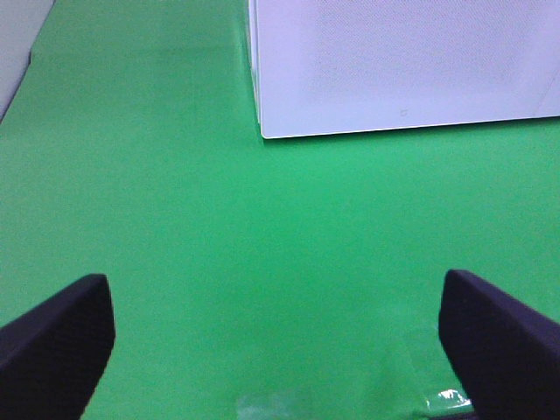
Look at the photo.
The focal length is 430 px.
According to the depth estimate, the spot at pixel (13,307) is 40.6 cm from the camera.
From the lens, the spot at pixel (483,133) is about 56.5 cm away.
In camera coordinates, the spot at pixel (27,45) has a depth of 70.5 cm.
